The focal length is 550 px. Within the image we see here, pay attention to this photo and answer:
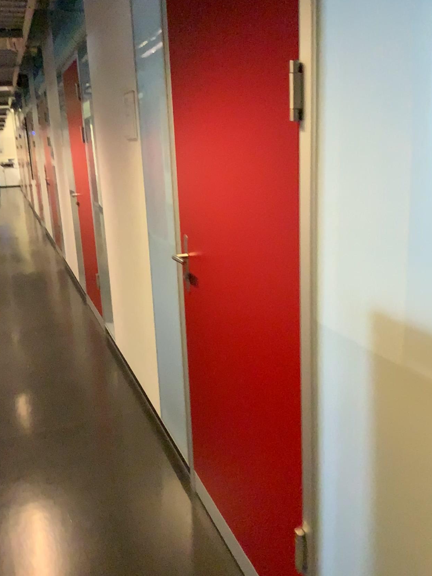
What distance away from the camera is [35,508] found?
2.32m

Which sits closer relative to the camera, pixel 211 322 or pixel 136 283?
pixel 211 322

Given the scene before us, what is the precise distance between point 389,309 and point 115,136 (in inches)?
98.3

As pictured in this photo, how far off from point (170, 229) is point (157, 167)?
10.7 inches

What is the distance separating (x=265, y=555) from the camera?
1706 mm

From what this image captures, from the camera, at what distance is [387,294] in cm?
98

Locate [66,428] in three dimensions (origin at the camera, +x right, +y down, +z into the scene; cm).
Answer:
(-80, 75, 296)

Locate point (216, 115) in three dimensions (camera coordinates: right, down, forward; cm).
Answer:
(0, -51, 161)

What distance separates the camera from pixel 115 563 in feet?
6.58

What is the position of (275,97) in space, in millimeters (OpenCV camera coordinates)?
(137, -433, 1241)

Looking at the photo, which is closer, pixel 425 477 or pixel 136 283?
pixel 425 477

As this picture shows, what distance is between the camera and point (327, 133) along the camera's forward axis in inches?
43.3

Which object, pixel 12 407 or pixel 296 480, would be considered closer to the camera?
pixel 296 480

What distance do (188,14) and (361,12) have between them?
3.06 ft

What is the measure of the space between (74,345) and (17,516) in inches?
77.7

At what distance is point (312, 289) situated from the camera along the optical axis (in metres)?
1.23

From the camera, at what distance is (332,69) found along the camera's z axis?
1.05m

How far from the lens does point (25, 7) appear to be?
335 centimetres

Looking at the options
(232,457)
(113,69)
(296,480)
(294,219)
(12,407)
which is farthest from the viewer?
(12,407)

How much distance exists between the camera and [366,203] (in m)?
1.00

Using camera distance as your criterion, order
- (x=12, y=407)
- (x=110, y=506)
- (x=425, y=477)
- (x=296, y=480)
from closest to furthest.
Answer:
(x=425, y=477), (x=296, y=480), (x=110, y=506), (x=12, y=407)

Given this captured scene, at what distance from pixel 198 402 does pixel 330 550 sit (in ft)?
3.16

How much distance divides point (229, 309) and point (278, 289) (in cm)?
37
